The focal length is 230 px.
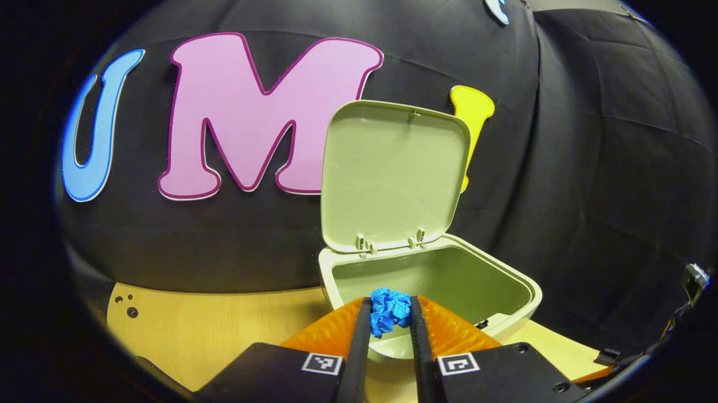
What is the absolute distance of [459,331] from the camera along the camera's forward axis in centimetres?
8.1

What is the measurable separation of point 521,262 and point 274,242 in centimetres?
75.0

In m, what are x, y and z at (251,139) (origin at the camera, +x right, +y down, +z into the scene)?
(-0.163, -0.103, 0.298)

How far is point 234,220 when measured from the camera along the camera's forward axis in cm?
34.3

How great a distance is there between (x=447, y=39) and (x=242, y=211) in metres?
0.543

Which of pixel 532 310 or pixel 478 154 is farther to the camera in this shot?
pixel 478 154

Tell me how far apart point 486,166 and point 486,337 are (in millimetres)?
537

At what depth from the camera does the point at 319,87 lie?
30.0 cm

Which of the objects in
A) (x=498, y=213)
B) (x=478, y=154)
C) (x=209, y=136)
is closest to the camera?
(x=209, y=136)

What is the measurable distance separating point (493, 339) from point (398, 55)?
17.18 inches

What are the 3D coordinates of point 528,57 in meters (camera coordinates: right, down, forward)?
(0.509, -0.525, 0.403)

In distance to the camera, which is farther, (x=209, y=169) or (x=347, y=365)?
(x=209, y=169)

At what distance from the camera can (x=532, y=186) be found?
0.550m

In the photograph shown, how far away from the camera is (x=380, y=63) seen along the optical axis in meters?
0.310

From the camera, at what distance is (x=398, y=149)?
22.7cm

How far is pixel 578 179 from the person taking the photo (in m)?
0.408

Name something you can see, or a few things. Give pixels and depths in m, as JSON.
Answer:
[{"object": "bin", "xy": [428, 290], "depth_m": 0.331}, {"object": "paper", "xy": [389, 310], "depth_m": 0.122}]

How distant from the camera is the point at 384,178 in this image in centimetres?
23.7
